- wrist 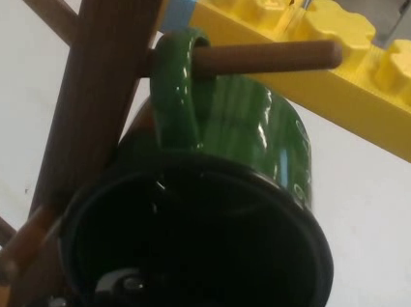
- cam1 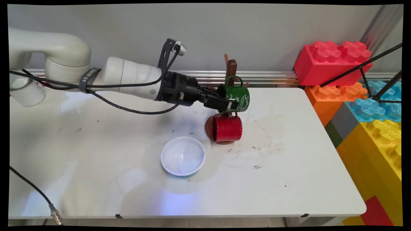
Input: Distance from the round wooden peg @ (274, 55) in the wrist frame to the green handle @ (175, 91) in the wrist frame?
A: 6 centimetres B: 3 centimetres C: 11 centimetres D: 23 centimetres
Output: B
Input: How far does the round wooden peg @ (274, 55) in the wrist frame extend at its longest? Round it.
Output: 4 centimetres.
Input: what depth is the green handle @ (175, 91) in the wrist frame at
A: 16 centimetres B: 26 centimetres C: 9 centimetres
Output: A
